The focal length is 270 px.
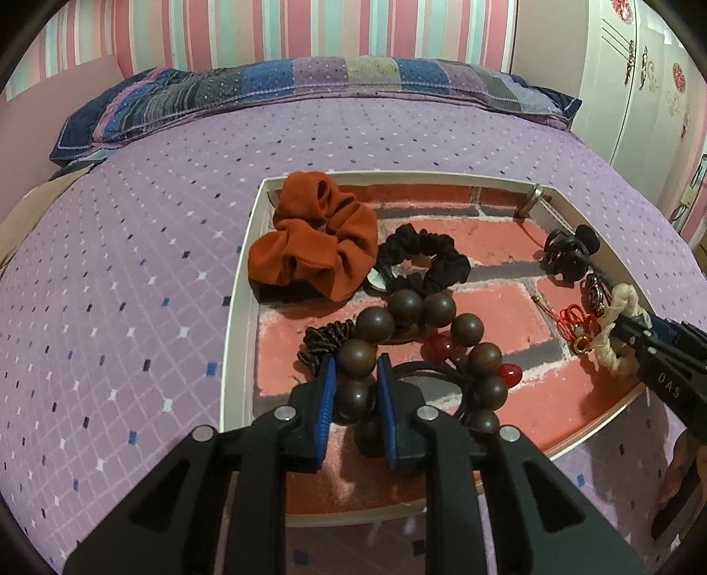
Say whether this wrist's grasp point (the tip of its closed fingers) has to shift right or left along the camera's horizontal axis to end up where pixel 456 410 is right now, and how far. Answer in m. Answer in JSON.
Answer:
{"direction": "right", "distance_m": 0.055}

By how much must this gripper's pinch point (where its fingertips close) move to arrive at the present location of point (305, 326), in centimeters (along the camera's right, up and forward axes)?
(-2.9, 1.3, 3.0)

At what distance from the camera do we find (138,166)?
39.4cm

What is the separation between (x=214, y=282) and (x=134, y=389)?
99 mm

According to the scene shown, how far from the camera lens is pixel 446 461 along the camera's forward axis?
0.179 ft

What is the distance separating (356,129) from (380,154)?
0.128m

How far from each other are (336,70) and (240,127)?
40.0 centimetres

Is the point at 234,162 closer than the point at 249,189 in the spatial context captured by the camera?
No

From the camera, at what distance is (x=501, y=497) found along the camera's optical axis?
0.146 feet

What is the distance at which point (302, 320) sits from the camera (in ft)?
0.536

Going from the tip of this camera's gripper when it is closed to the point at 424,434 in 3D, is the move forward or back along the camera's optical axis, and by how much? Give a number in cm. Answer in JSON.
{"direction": "back", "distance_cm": 6.2}

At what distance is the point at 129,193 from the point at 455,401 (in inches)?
19.85

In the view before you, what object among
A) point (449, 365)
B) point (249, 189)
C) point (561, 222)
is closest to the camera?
point (449, 365)

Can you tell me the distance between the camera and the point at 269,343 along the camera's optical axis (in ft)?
0.500

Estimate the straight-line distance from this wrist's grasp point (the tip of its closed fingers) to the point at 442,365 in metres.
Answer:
0.049

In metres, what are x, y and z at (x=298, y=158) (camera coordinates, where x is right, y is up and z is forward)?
(-0.072, 0.172, 0.322)

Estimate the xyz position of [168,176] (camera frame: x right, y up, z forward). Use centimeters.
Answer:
(-29.1, 17.8, 32.7)

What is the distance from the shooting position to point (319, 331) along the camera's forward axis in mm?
140

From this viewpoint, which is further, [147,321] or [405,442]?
[147,321]

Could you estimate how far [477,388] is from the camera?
12.3 centimetres

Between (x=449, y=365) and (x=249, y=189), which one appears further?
(x=249, y=189)

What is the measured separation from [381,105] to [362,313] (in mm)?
665

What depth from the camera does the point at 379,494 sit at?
10.0cm

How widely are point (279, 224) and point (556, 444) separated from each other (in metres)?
0.225

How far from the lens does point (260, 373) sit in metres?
0.140

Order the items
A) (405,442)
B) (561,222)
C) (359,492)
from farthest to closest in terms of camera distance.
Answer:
(561,222), (359,492), (405,442)

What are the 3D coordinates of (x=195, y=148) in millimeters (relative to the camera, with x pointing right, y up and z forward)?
(-301, 269, 405)
